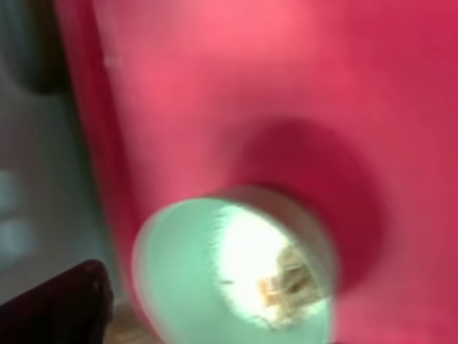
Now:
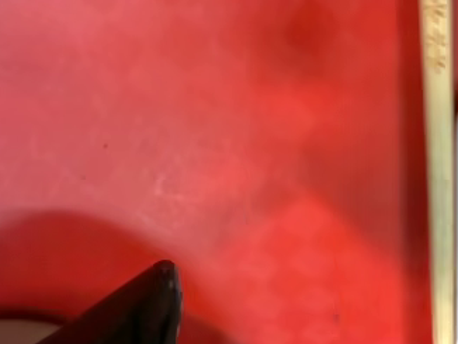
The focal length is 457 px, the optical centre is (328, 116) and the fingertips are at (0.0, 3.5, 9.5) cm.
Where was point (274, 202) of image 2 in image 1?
[425, 130]
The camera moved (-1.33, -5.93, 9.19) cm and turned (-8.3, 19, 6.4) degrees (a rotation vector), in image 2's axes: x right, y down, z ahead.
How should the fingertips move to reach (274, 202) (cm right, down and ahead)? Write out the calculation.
Match in image 1: (425, 130)
Lens distortion: small
Corrected for the turn = (425, 130) rotated by (8.3, -19, -6.4) degrees = (269, 61)
Parallax in y = 61 - 202 = -141 px
Pixels from centre = 61 - 116 = -55 px
Depth = (focal length · move down - pixels from centre · move ahead) / parallax = (457 · (-5.93) - (-55) · 9.19) / (-141) = (-2710.01 - (-505.45)) / (-141) = -2204.56 / (-141) = 15.6 cm
Right of the camera = (x - centre x) · depth / focal length = (274 - 328) · 15.6 / 457 = -1.8 cm
Down from the camera = (y - centre y) · depth / focal length = (202 - 116) · 15.6 / 457 = 2.9 cm
Offset = (right, down, depth) - fingertips = (-1.8, 2.9, 15.6) - (0.0, 3.5, 9.5) = (-1.8, -0.6, 6.1) cm
Between the fingers? no
